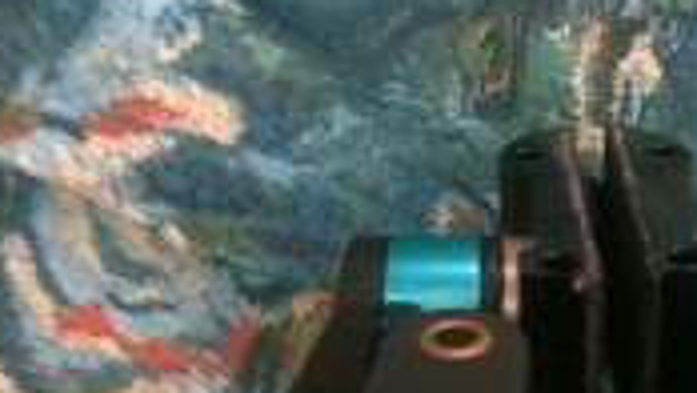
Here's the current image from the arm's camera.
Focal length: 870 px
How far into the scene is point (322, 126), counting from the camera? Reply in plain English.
Point (322, 126) is at a depth of 4.5 in.
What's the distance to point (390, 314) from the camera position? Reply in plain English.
The camera is separated from point (390, 314) by 3.2 in.
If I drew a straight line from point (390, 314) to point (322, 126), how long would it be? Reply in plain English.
The distance separating point (390, 314) and point (322, 126) is roughly 1.5 in.
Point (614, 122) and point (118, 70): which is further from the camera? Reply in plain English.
Given point (614, 122) and point (118, 70), the farther one from the lens is point (118, 70).
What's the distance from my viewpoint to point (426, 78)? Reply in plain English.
The distance between the camera and point (426, 78) comes out to 4.6 in.
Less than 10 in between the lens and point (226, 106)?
Yes
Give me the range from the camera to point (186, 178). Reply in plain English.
In this image, the depth of point (186, 178) is roughly 4.5 in.
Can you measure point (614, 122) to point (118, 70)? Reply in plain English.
Point (118, 70) lies at a distance from point (614, 122) of about 2.6 in.
